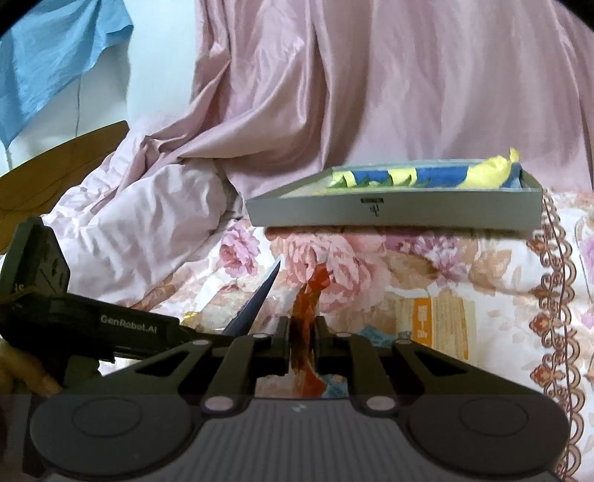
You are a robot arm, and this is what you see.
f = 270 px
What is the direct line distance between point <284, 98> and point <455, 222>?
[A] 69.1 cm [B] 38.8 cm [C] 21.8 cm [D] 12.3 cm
[B] 38.8 cm
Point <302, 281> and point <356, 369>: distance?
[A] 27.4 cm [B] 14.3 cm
[A] 27.4 cm
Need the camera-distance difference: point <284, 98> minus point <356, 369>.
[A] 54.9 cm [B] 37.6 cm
[B] 37.6 cm
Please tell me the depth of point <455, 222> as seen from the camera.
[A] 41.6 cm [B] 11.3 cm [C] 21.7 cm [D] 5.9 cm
[C] 21.7 cm
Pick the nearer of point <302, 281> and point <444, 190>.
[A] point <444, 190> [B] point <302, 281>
[A] point <444, 190>
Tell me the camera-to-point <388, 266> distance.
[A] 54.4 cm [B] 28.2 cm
[B] 28.2 cm
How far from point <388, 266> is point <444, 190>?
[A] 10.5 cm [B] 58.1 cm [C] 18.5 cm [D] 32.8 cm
[A] 10.5 cm
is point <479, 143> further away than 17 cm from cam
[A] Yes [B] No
[A] Yes
